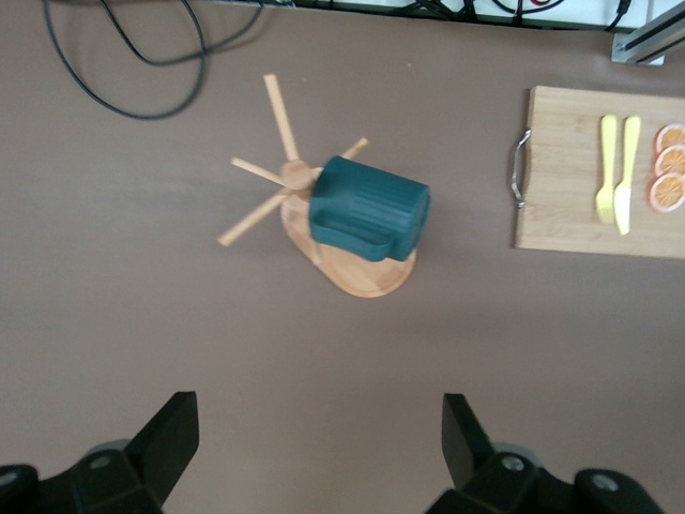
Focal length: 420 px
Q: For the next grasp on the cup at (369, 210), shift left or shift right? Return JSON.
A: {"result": "right"}
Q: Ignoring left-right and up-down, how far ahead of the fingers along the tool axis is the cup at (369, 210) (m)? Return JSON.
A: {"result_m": 0.215}
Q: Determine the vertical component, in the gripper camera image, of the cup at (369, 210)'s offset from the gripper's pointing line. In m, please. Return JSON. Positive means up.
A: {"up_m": 0.089}
